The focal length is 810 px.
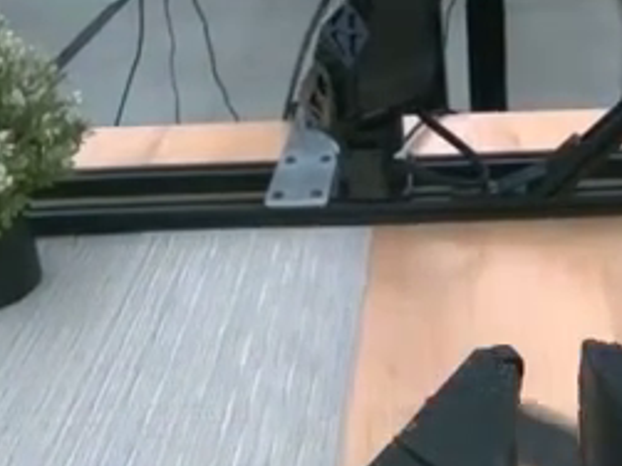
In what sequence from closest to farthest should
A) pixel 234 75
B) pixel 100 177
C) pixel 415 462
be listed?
pixel 415 462
pixel 100 177
pixel 234 75

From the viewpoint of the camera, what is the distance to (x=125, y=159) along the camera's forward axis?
75.4 cm

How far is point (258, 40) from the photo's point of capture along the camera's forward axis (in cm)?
304.0

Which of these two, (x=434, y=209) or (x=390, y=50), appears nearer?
(x=390, y=50)

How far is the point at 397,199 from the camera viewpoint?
2.062ft

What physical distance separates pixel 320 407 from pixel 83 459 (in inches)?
5.35

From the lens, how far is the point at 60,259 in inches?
25.84

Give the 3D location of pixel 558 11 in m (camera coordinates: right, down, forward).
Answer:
(0.917, -0.826, 2.855)

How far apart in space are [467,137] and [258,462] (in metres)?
0.36

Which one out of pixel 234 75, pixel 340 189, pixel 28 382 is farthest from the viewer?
pixel 234 75

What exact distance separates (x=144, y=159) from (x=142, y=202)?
79 millimetres

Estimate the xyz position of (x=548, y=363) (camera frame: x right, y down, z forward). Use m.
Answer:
(0.148, 0.081, 0.482)

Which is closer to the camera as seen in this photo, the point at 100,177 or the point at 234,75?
the point at 100,177

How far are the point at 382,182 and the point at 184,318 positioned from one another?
179 mm

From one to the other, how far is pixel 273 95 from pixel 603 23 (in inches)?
46.88

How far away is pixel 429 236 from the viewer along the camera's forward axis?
0.61 m

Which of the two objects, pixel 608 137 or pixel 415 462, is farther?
pixel 608 137

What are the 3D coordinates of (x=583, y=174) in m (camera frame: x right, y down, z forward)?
(0.212, -0.046, 0.599)

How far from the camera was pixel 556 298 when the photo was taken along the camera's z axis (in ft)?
1.73

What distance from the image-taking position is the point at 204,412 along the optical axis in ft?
1.65

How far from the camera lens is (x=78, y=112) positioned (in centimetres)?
55.9

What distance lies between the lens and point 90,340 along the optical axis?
574 mm

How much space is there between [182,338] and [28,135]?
15.9cm
